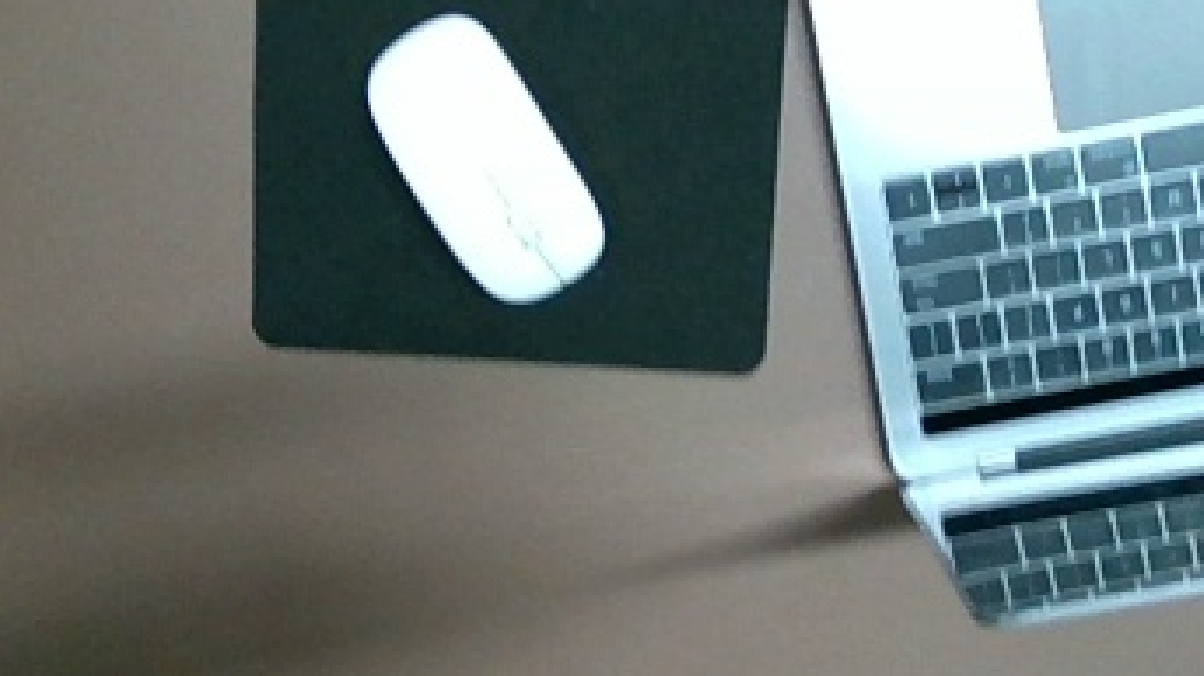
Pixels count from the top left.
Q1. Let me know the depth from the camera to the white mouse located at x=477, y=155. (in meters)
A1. That's 0.51 meters.

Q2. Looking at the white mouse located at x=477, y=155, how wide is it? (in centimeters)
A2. I'd say 6 centimeters.

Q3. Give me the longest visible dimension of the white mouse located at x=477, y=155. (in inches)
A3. I make the white mouse located at x=477, y=155 about 5 inches.

